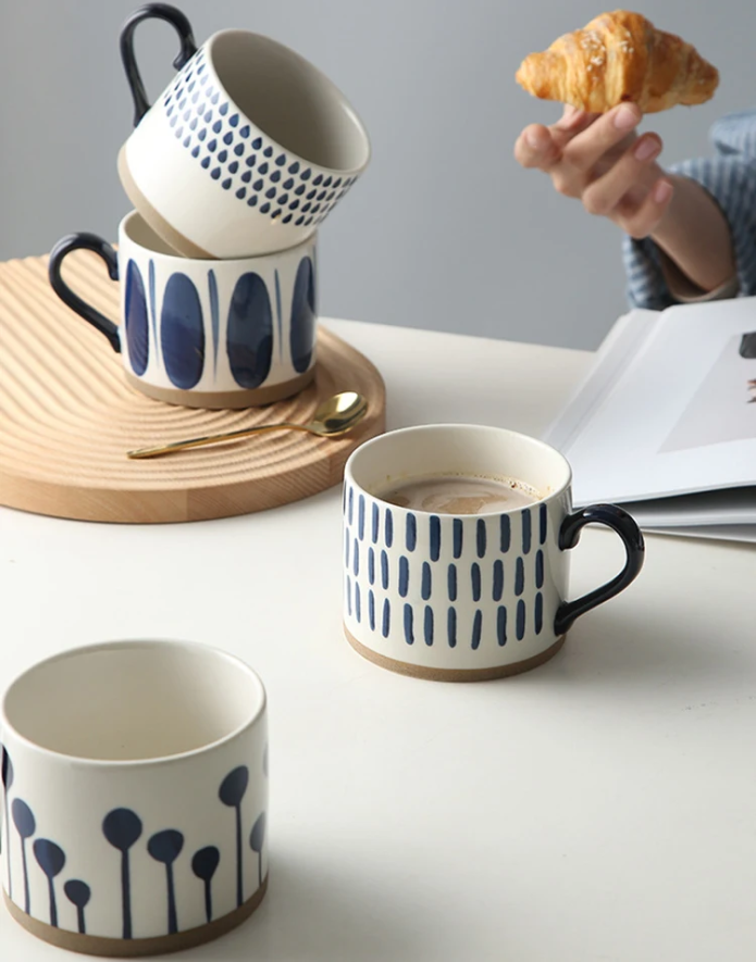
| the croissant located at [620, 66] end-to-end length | 11 centimeters |
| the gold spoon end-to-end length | 12 centimeters |
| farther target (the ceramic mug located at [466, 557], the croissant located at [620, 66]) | the croissant |
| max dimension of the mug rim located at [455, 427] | 9 centimeters |
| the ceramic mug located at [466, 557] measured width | 10 centimeters |
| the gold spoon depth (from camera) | 94 centimeters |
